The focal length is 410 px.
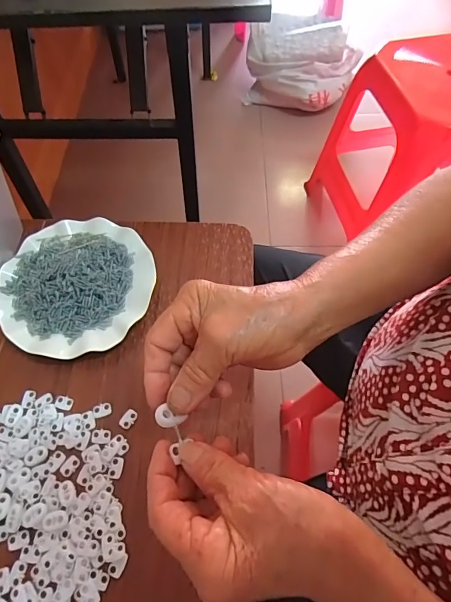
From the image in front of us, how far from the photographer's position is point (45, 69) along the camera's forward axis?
132.2cm

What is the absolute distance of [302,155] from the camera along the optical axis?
147.6 cm

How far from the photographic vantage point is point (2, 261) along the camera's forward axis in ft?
1.625

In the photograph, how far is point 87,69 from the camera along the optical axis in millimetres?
1396

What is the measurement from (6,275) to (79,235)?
0.326 ft

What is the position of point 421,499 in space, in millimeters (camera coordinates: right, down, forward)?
(121, 122, 277)

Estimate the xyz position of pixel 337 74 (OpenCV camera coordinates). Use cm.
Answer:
(38.0, -77.6, 137.9)

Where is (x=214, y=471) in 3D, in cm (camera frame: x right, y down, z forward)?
(-0.7, 9.3, 23.7)

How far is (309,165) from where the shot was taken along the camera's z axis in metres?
1.526

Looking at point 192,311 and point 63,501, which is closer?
point 192,311

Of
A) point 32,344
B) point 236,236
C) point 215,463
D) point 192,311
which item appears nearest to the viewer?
point 215,463

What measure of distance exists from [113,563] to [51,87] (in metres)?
1.514

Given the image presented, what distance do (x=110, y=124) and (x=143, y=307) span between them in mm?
410

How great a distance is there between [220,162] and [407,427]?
1.835 meters

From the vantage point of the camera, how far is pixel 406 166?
81.8 cm

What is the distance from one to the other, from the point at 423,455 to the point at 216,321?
6.33 inches

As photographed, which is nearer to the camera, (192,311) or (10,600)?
(192,311)

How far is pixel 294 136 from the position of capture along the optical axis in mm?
1442

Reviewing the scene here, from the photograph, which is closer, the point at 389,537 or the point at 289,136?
the point at 389,537

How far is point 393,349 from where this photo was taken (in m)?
0.342

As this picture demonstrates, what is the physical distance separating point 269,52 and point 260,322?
1448 millimetres

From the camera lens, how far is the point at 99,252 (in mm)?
493

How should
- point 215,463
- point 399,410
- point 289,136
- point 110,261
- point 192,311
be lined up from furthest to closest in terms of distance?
1. point 289,136
2. point 110,261
3. point 399,410
4. point 192,311
5. point 215,463
